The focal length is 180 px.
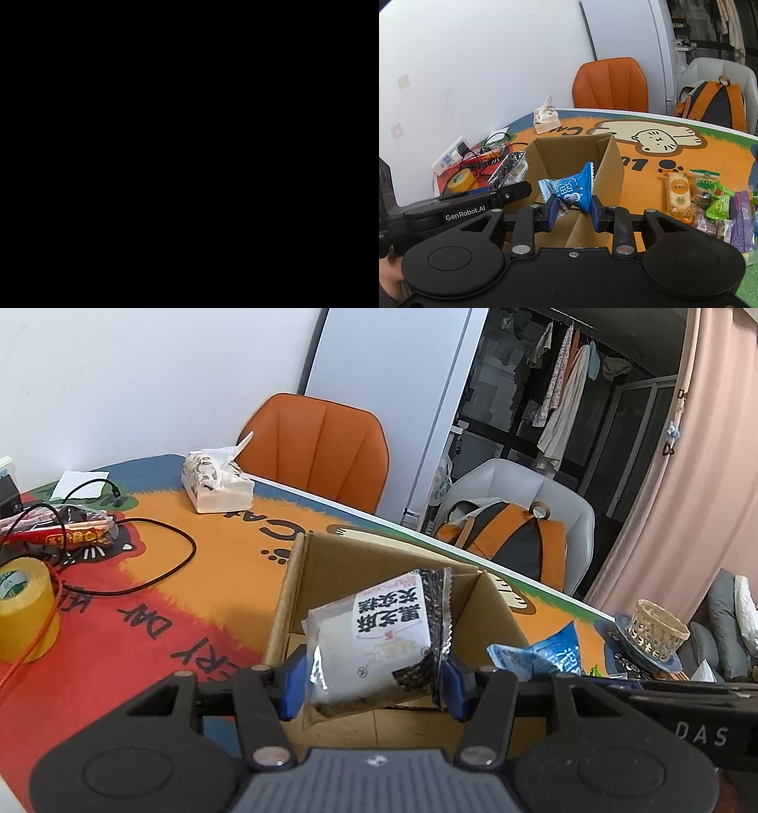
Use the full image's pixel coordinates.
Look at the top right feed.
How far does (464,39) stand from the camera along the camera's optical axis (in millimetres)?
560

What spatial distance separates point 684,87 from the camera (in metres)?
0.723

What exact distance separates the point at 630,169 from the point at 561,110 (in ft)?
1.752

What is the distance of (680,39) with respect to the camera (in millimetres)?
2018

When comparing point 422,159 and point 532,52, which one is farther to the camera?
point 532,52

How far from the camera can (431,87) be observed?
0.523 metres

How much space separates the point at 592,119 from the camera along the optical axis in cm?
61.6

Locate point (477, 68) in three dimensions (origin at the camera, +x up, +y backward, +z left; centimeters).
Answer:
(40.8, -65.6, 44.3)

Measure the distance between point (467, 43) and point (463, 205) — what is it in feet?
2.705

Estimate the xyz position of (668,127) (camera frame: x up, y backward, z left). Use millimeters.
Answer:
(82, -448, -272)

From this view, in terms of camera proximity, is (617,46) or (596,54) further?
(596,54)

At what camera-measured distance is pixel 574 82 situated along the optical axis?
3.585 feet

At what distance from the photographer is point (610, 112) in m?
0.631

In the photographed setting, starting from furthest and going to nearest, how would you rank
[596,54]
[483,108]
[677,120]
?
[596,54], [483,108], [677,120]

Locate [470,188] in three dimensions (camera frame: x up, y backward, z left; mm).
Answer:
(-84, -400, 266)

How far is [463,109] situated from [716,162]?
0.907 metres

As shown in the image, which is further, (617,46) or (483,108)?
(617,46)

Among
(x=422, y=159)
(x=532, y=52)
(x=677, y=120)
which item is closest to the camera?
(x=677, y=120)

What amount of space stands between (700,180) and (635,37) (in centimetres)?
103.0

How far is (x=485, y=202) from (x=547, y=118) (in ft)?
1.615

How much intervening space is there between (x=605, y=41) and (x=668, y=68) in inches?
17.98

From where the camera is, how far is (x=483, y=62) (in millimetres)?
670

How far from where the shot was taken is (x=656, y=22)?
736mm
